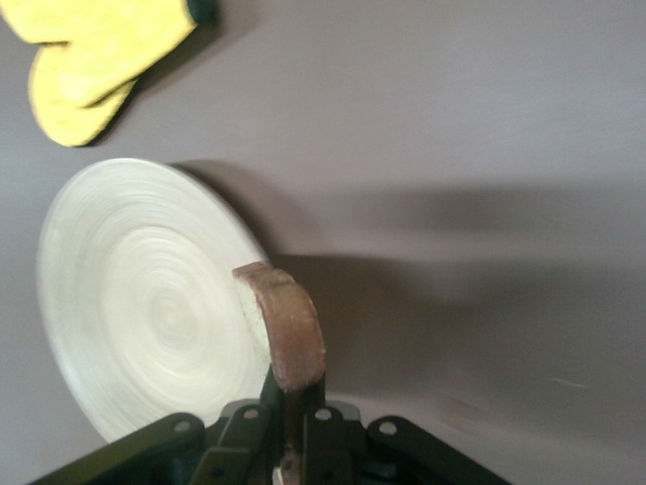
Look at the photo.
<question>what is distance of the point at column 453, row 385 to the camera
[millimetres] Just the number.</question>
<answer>272</answer>
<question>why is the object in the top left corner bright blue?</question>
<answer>it's actually mostly yellow, not blue.</answer>
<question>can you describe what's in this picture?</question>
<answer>a black gripper is holding what looks like a slice of bread near a pale round plate on a grey surface, with part of a yellow object in the top left corner.</answer>
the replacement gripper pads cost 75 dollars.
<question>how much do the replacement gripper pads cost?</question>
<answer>they cost 75 dollars.</answer>
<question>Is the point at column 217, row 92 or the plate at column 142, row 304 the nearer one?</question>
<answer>point at column 217, row 92</answer>
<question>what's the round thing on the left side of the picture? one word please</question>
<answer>plate</answer>
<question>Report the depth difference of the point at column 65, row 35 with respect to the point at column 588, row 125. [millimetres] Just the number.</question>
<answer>120</answer>
